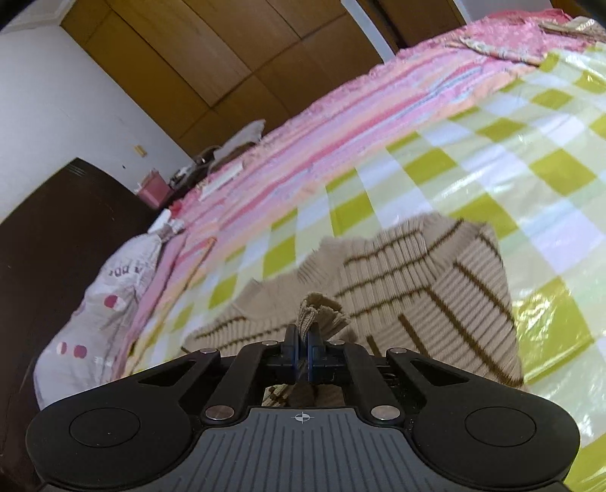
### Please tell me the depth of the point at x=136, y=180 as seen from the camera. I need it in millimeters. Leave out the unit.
1477

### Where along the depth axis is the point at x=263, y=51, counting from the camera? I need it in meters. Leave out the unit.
1.568

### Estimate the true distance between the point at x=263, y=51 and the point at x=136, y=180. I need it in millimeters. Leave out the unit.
1231

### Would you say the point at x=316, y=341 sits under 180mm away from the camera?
yes

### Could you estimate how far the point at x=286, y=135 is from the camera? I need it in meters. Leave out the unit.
0.871

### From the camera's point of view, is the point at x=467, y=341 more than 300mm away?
no

